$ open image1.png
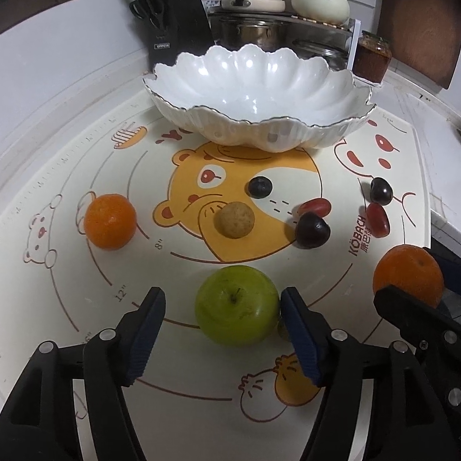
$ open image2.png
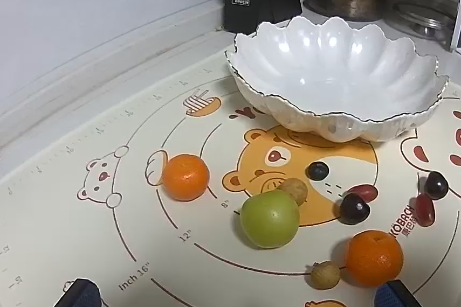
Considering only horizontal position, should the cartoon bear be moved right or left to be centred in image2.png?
right
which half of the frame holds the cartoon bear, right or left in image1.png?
left
